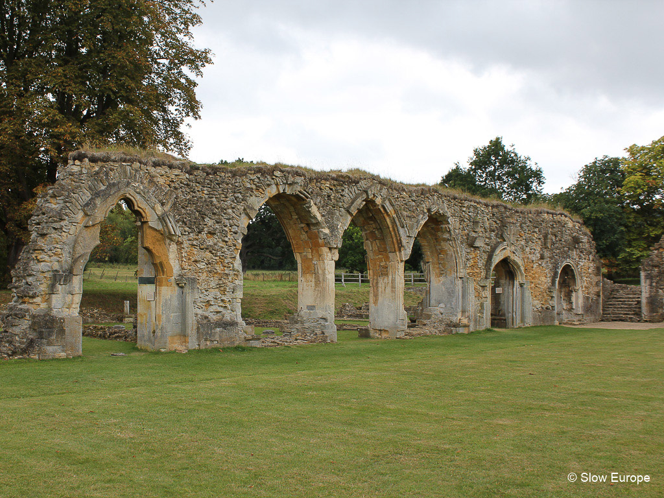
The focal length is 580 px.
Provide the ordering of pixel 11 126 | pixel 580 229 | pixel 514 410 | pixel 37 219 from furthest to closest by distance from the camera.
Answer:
pixel 580 229, pixel 11 126, pixel 37 219, pixel 514 410

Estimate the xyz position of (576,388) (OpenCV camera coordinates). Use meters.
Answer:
(3.48, 1.99, 8.20)

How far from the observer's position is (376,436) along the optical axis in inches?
223

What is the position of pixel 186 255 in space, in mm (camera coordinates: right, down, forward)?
(-3297, 154, 13023)

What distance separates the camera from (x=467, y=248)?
1961 cm

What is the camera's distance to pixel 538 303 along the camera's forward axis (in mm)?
22766

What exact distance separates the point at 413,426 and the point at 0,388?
575 cm

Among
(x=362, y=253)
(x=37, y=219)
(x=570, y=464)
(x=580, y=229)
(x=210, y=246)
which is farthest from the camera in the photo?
(x=362, y=253)

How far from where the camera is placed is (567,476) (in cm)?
452

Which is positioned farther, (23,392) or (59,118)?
(59,118)

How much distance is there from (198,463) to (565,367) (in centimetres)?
773

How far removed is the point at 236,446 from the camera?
17.4 ft

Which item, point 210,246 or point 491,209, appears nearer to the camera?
point 210,246

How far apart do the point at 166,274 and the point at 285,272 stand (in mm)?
28634

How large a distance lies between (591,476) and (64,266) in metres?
10.0

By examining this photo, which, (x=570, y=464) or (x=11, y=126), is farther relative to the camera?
(x=11, y=126)

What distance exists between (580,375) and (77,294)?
9.37m

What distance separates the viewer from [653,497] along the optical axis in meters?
4.09

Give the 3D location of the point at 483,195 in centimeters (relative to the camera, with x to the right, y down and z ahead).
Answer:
(1157, -409, 4394)

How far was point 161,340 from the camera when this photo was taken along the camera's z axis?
41.2 feet

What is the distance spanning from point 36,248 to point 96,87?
9863 millimetres

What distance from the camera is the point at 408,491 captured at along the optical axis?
4238 mm

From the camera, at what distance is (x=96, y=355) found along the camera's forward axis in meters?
11.7
